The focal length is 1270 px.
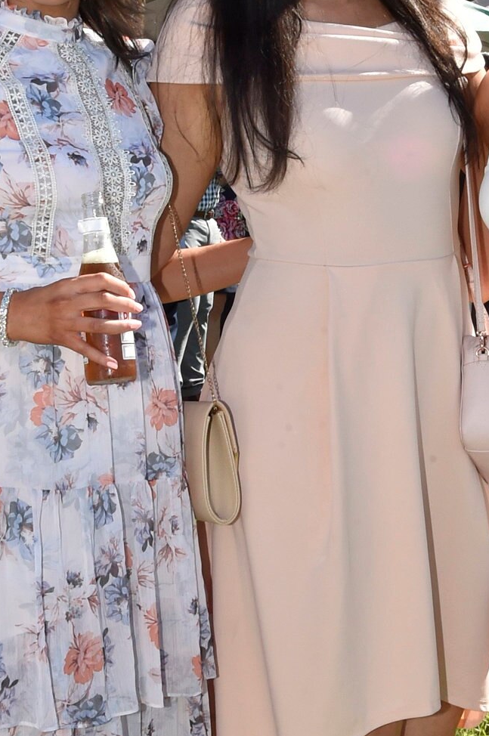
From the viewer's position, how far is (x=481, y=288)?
2.43 metres

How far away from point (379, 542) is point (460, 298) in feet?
1.58

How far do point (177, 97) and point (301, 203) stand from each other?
32cm

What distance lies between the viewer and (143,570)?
7.41 ft

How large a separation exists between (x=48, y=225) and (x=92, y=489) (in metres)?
0.45

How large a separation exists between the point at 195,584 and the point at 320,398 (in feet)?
1.33

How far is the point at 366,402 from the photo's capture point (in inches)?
90.4

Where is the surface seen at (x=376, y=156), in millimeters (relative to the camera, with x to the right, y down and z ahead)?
(237, -382, 2273)

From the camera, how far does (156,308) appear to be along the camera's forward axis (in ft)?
7.58

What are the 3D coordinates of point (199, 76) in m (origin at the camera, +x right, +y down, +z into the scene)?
(-0.08, -0.54, 2.34)

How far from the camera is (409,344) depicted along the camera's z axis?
2298 mm

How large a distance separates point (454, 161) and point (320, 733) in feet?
3.52

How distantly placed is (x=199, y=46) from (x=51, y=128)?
355 mm

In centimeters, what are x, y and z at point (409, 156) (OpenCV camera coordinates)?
(30, -39, 230)

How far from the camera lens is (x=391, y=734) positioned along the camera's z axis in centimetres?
240

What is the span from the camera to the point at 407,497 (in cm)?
229

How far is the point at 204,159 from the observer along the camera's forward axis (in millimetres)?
2413

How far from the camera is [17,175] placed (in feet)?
6.99
